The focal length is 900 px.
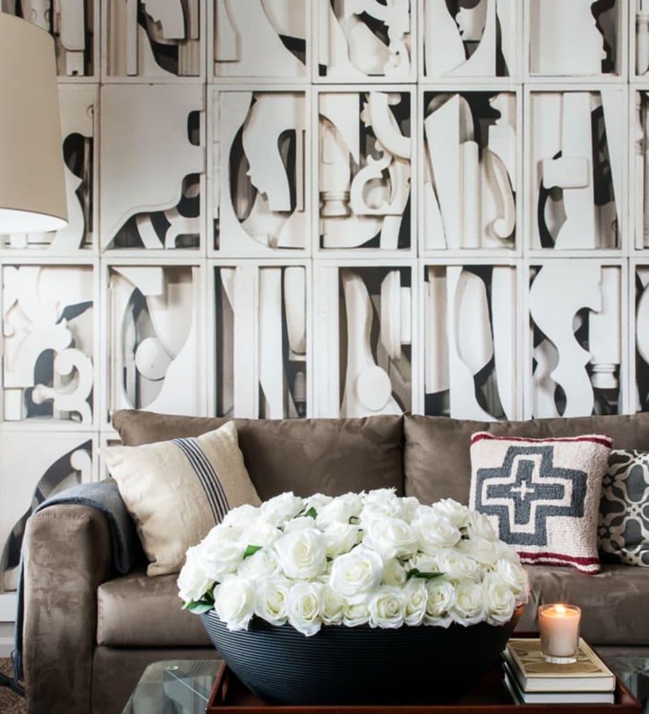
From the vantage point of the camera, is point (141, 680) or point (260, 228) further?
point (260, 228)

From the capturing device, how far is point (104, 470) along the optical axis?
10.9 feet

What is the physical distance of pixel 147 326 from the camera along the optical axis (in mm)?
3293

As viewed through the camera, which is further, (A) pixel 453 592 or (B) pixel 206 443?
(B) pixel 206 443

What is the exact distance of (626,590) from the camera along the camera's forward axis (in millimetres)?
2398

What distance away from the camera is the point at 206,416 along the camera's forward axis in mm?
3287

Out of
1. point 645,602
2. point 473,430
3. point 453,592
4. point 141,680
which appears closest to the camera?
point 453,592

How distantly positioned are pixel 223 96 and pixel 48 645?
6.47 ft

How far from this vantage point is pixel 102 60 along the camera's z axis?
129 inches

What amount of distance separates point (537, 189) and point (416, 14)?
77 cm

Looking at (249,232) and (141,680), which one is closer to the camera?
(141,680)

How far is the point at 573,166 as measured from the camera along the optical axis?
10.8 ft

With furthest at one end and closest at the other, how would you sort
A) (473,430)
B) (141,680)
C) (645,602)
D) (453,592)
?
(473,430) > (645,602) > (141,680) > (453,592)

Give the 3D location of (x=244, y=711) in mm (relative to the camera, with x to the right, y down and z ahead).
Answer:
(-131, 587, 1486)

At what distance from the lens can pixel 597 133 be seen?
328cm

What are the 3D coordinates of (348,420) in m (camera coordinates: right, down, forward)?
(0.08, 0.21, 3.03)

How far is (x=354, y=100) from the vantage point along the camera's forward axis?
329cm

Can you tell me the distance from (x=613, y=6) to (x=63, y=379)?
7.97ft

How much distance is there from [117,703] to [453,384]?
5.24 ft

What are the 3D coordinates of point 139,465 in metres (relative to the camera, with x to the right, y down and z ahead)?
(-0.54, 0.31, 2.61)

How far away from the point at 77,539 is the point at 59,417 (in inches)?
41.5

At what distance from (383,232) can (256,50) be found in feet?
2.65

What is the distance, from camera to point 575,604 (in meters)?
2.39
